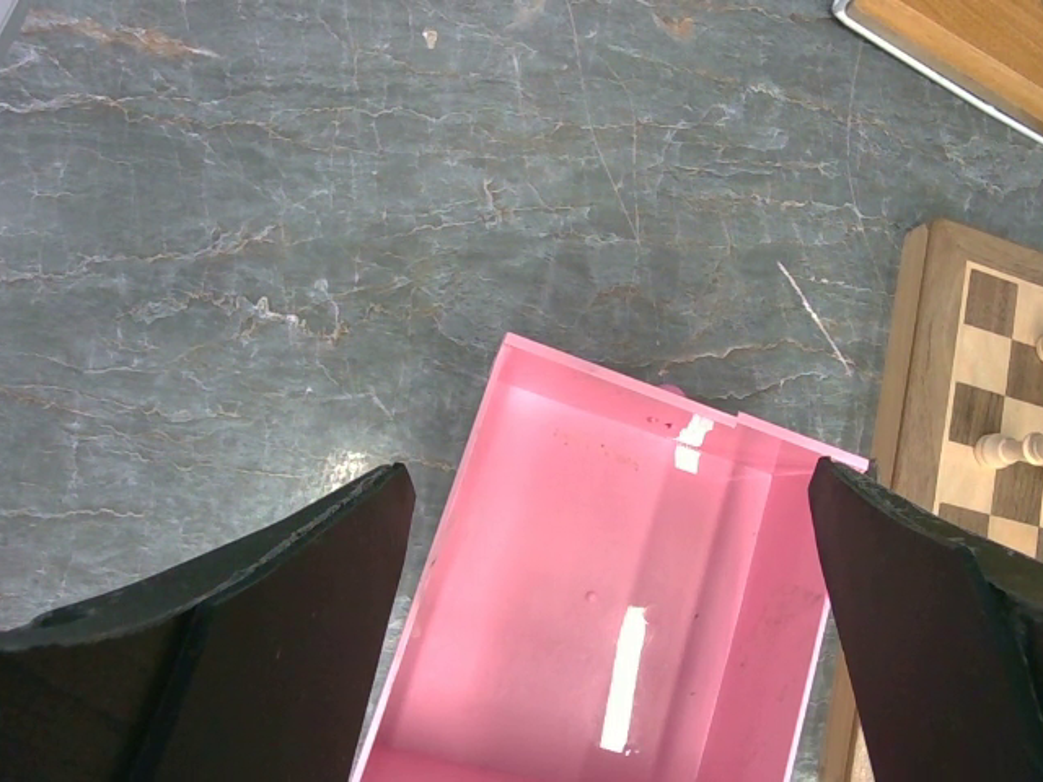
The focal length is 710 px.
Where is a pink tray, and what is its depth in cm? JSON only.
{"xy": [610, 647], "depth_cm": 31.1}
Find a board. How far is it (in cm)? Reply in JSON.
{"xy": [990, 294], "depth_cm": 36.4}
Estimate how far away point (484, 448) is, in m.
0.308
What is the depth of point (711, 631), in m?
0.324
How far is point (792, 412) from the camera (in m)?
0.354
